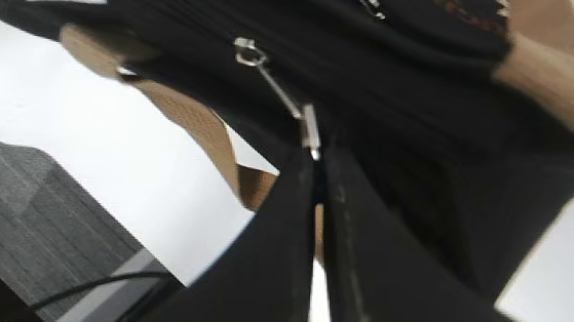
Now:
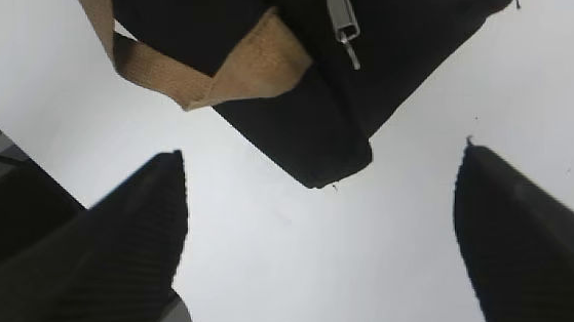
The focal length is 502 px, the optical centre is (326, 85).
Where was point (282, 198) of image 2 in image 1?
hidden
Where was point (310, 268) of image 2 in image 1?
out of view
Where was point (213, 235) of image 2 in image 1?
out of view
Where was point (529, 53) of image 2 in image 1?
out of view
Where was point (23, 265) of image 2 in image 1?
on the gripper
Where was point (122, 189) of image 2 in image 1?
on the gripper
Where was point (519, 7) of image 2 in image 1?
out of view
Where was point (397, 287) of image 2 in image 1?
out of view
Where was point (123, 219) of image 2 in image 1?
on the gripper
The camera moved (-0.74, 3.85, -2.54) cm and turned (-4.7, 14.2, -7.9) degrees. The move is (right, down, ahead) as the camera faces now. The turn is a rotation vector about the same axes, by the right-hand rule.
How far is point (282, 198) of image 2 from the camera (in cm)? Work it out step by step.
Same point in image 1: hidden, so can't triangulate
Estimated depth ≈ 36.0 cm
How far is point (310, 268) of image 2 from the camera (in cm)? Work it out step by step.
Same point in image 1: out of view, so can't triangulate
Estimated depth ≈ 36.2 cm
